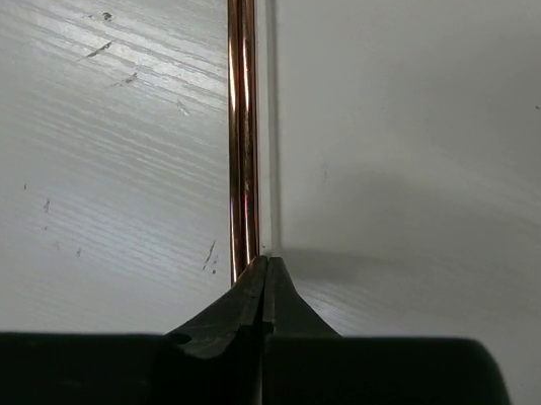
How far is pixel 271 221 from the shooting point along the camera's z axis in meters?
0.15

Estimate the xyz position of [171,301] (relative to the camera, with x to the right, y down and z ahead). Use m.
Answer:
(-0.041, 0.042, 0.167)

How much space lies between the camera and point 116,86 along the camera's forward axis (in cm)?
14.7

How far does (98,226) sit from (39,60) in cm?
6.5

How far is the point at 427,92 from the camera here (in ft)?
0.43

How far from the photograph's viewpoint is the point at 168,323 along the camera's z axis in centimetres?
17.0

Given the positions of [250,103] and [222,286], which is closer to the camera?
[250,103]

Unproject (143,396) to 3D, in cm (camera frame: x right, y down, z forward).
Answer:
(-1.0, 1.5, 3.1)

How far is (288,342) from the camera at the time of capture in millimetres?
33

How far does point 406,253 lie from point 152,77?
0.11 metres

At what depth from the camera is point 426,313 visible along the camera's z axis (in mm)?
152

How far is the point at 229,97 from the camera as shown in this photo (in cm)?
14.1

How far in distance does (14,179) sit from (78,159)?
0.03m

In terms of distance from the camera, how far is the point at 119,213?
16.0 centimetres

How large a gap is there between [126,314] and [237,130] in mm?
94

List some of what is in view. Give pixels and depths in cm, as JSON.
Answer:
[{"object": "copper chopsticks", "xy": [243, 127], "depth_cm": 14.3}]
